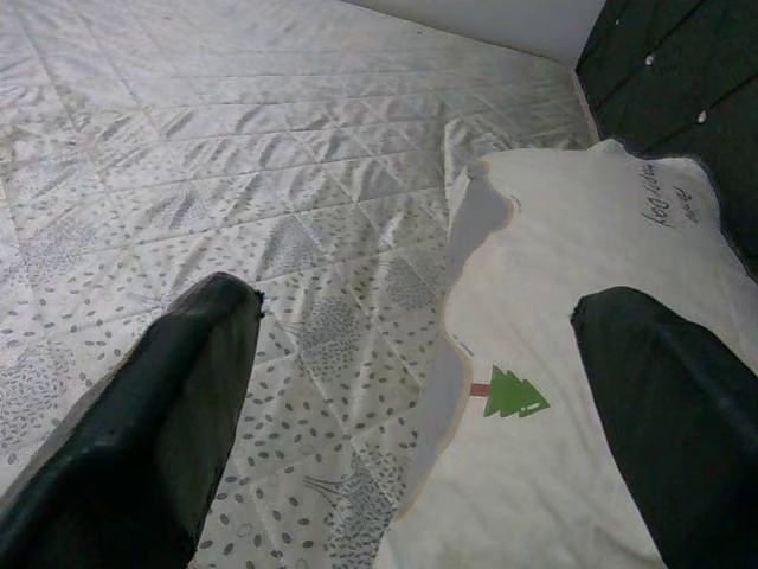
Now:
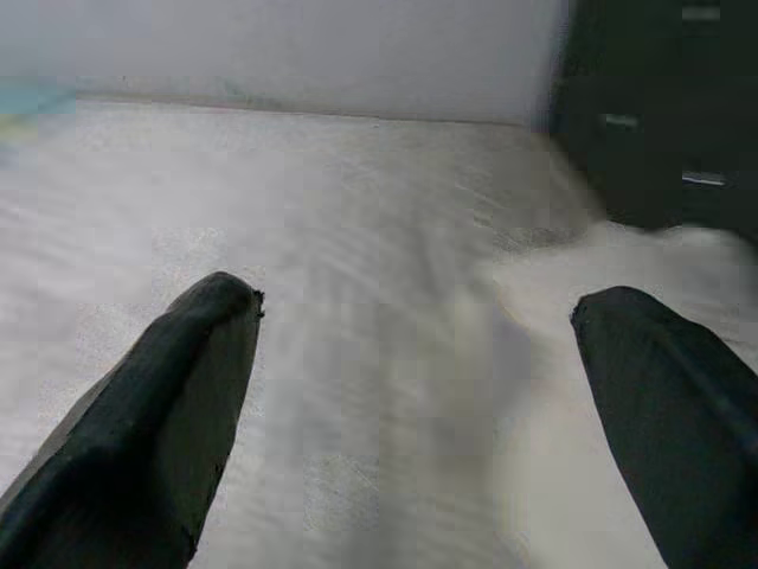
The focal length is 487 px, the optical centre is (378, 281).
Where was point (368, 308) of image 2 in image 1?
[361, 158]
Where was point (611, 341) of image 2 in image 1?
on the gripper
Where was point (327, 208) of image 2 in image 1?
[350, 74]
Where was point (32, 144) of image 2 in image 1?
out of view
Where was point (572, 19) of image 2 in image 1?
out of view
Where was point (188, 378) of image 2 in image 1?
on the gripper
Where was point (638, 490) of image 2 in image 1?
on the gripper
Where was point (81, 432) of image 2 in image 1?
on the gripper
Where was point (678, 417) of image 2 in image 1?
on the gripper
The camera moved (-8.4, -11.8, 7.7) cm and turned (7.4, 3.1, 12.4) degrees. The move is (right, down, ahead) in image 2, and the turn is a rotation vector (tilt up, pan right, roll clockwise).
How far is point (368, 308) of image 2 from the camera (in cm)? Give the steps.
Same point in image 1: (361, 158)
Lens distortion: small
Without the rotation = (361, 158) rotated by (-7.4, -3.1, -12.4) degrees = (317, 231)
Parallax in y = 231 − 308 = -77 px
Pixels from centre = 231 − 281 = -50 px
Depth = (focal length × move down − pixels from centre × move ahead) ÷ parallax = (487 × (-11.8) − (-50) × 7.7) ÷ (-77) = (-5746.6 − (-385)) ÷ (-77) = -5361.6 ÷ (-77) = 69.6 cm
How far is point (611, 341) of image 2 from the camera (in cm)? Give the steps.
Same point in image 1: it moves with the camera, so can't triangulate
Depth by eye ≈ 9.0 cm
